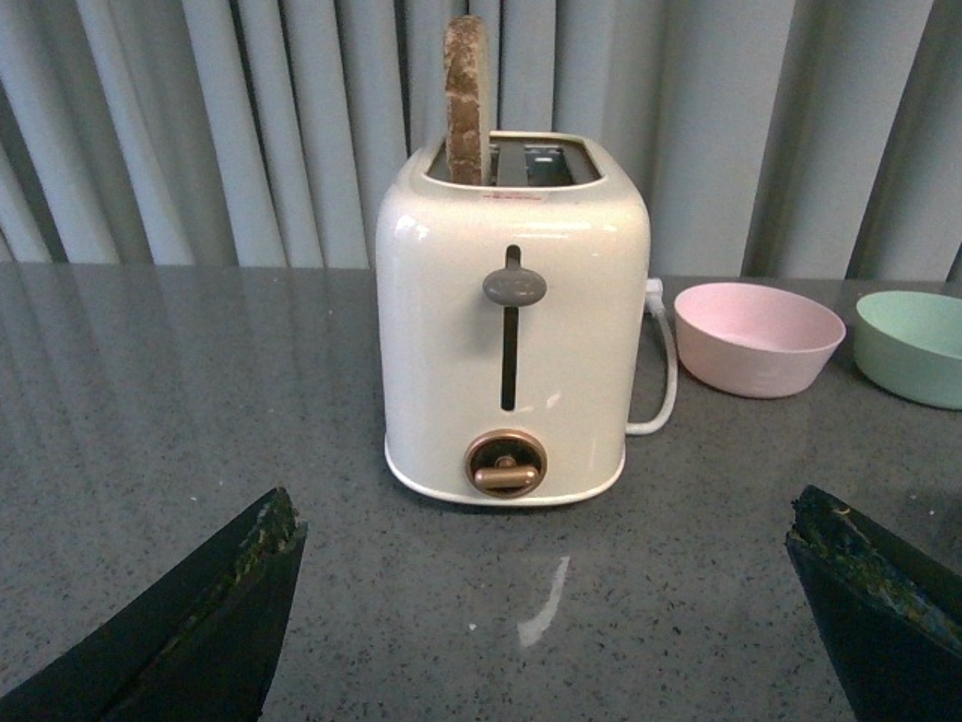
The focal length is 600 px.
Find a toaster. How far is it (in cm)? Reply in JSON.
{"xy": [513, 279], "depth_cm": 22.5}
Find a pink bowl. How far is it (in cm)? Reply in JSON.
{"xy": [737, 345], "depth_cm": 39.4}
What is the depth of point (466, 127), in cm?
29.8
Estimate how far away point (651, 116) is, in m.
0.589
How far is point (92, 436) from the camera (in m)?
0.376
